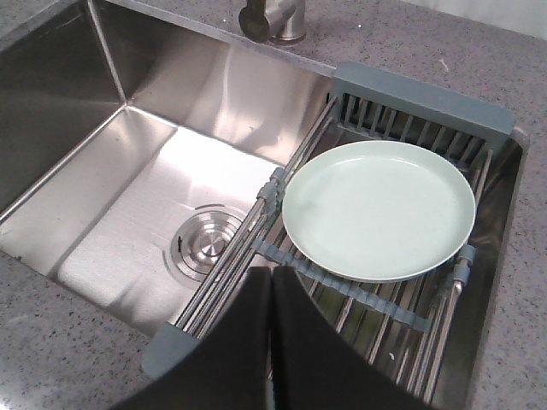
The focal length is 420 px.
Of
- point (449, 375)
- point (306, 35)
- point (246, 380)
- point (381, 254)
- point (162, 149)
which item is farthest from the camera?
point (162, 149)

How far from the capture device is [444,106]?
447 millimetres

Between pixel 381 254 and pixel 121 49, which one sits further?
pixel 121 49

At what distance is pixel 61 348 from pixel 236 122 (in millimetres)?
405

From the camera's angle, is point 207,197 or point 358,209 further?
point 207,197

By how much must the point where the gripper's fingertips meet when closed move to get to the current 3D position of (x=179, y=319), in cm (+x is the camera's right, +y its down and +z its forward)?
(-7.1, 6.5, 20.7)

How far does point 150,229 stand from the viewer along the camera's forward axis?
23.70 inches

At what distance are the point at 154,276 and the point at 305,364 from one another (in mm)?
524

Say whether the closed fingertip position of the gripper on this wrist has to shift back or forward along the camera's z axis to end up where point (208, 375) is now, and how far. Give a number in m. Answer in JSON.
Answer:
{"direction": "back", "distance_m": 0.053}

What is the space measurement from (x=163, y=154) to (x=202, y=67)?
165 mm

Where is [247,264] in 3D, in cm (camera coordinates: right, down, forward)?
(-2.4, 6.5, 39.6)

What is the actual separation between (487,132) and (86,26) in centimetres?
54.1

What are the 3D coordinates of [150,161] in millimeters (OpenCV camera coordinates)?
(-191, -53, 666)

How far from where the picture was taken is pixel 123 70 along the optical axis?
2.184 ft

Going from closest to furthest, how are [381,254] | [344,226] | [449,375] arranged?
[449,375]
[381,254]
[344,226]

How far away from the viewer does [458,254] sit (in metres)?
0.367

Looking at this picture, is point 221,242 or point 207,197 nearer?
point 221,242

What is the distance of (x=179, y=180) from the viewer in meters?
0.646

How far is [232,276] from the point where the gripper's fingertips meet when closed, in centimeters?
27.5

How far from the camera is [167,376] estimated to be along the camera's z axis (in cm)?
6.7

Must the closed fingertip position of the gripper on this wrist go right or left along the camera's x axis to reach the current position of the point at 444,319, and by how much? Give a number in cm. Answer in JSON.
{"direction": "right", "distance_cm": 13.1}

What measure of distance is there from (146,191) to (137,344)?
1.190ft

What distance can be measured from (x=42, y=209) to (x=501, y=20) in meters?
0.663

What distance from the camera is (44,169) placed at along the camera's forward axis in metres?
0.640

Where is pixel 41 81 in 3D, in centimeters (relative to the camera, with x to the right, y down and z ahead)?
(-31.3, -15.3, 57.9)

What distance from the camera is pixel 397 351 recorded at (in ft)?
1.224

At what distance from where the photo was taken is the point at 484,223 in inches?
15.24
